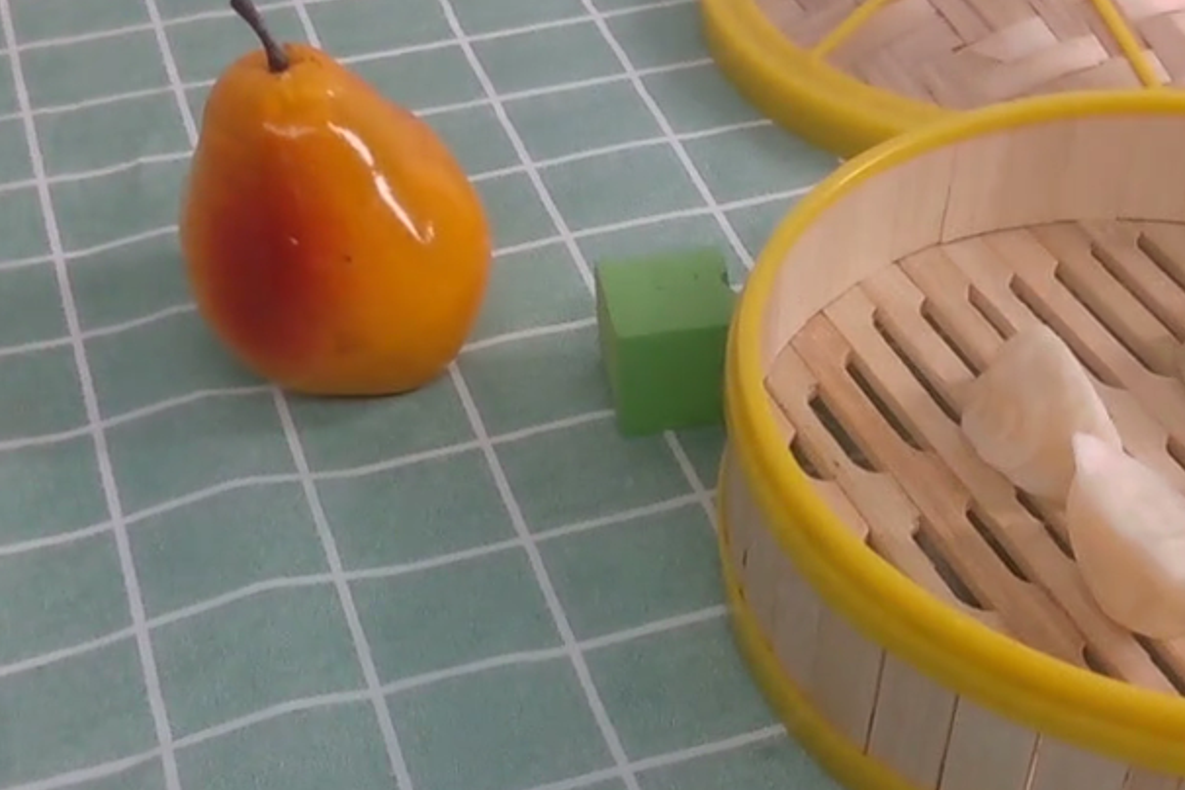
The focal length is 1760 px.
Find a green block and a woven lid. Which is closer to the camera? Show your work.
Green block: at (659, 294), depth ≈ 46.7 cm
Woven lid: at (947, 0), depth ≈ 58.8 cm
Compare the depths: 46.7 < 58.8
Closer to the camera: green block
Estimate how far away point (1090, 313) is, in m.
0.469
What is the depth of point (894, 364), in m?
0.447
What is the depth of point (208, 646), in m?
0.425
